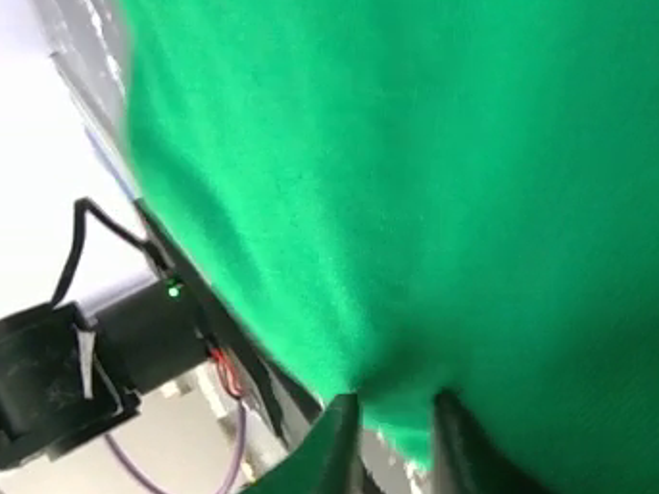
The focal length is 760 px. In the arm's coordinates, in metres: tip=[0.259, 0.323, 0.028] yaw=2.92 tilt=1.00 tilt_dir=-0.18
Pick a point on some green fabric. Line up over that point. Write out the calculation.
Green fabric: pixel (611, 139)
Spot straight below the gripper: (394, 408)
Gap right in the image ≈ 0.024 m
Gap up in the image ≈ 0.076 m
Image right, in the arm's axes = (cos(yaw), sin(yaw)) = (cos(2.92), sin(2.92)) = (-0.976, 0.220)
Image up, in the arm's axes = (-sin(yaw), cos(yaw)) = (-0.220, -0.976)
Move = gap right · image right + gap up · image up = 0.024 · (-0.976, 0.220) + 0.076 · (-0.220, -0.976) = (-0.040, -0.069) m
Goal = tip + move = (0.259, 0.323) + (-0.040, -0.069) = (0.219, 0.254) m
Distance to move = √((-0.040)² + (-0.069)²) = 0.080 m
Lined up before the move (within 0.02 m)? 0.080 ≥ 0.02, so no
